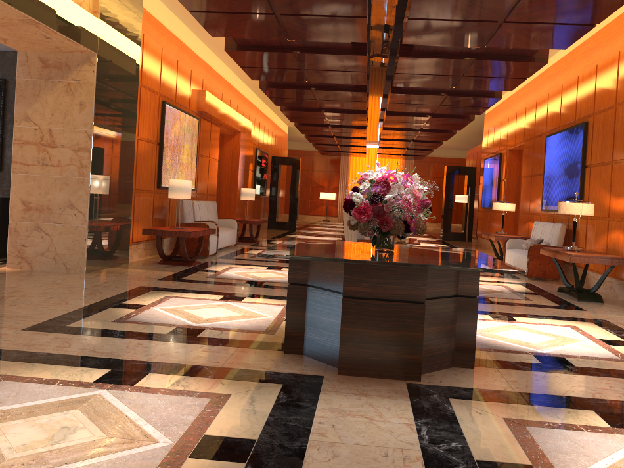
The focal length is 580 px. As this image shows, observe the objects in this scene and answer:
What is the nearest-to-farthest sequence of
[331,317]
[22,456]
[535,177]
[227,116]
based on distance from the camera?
[22,456] → [331,317] → [535,177] → [227,116]

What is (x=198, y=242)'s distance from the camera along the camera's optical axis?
9231 millimetres

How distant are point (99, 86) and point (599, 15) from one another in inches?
233

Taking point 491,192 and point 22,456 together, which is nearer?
point 22,456

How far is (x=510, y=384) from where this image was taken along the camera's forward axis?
145 inches

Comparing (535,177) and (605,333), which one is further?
(535,177)

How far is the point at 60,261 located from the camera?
7.34 meters

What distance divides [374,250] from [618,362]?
205cm

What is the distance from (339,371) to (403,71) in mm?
6897

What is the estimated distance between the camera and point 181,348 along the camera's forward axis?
13.5 feet

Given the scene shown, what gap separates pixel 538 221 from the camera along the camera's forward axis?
1070 cm

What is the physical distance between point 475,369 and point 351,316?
101cm

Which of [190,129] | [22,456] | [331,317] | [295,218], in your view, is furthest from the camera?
[295,218]

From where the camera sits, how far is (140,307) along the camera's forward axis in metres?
5.46

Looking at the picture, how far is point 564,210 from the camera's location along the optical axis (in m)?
7.76

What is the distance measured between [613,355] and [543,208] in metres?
6.89

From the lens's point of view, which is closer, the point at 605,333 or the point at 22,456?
the point at 22,456

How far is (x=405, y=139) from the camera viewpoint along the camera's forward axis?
1911 cm

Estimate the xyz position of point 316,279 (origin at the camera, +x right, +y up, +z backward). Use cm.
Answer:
(3, -31, -401)

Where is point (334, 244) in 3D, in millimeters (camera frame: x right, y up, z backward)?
(176, -80, -4656)

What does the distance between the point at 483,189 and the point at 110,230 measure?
11.9 m

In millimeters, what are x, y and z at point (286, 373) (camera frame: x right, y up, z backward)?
(-157, -866, -3666)

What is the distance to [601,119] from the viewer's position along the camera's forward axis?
8560 millimetres
